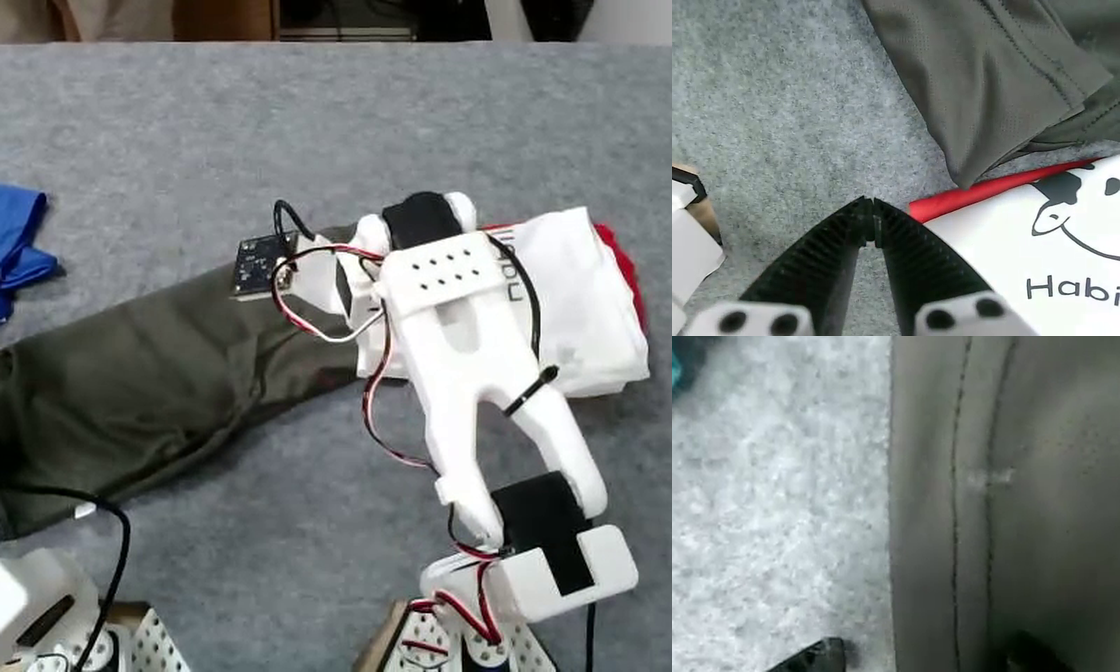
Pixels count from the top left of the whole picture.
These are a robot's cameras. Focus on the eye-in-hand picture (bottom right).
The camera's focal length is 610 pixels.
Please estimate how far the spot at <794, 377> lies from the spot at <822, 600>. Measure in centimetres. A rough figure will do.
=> 5cm.
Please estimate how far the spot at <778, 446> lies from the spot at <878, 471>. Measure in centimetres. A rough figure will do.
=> 2cm.
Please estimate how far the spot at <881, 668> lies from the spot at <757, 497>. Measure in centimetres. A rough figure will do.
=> 4cm.
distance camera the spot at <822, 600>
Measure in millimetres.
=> 126mm.
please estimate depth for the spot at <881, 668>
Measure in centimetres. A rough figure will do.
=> 13cm.
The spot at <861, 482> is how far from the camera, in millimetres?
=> 119mm.
